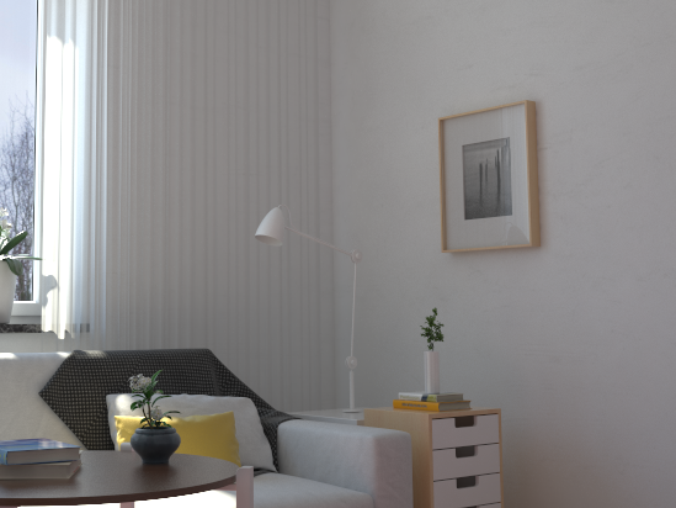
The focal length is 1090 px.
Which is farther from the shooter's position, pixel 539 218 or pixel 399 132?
pixel 399 132

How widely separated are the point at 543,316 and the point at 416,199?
76cm

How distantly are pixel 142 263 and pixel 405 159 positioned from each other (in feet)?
3.83

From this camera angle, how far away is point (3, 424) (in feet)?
10.8

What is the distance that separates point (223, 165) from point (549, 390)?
59.1 inches

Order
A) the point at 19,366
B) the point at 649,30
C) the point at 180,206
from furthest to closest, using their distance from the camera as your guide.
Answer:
the point at 180,206 > the point at 649,30 > the point at 19,366

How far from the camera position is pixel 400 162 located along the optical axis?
176 inches

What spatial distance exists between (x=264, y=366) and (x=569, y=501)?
4.21 ft

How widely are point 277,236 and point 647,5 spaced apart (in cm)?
146

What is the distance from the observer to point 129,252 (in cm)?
402

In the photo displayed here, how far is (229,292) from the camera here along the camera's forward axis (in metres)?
4.29

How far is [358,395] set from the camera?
4.63 meters

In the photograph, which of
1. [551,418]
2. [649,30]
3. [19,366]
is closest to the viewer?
[19,366]

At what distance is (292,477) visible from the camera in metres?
3.43

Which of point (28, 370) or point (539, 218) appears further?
point (539, 218)

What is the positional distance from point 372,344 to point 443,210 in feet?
2.28

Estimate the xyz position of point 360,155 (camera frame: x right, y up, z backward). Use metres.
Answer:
(0.09, 0.42, -4.66)

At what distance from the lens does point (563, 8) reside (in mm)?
3895

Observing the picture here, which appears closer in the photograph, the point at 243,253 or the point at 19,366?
the point at 19,366

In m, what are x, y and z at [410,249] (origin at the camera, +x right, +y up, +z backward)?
(0.29, 0.02, -4.42)

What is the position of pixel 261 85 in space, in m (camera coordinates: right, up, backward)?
(-0.32, 0.69, -4.47)

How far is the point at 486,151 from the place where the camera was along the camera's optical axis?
13.4 feet

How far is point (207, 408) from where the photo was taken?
3.56 meters
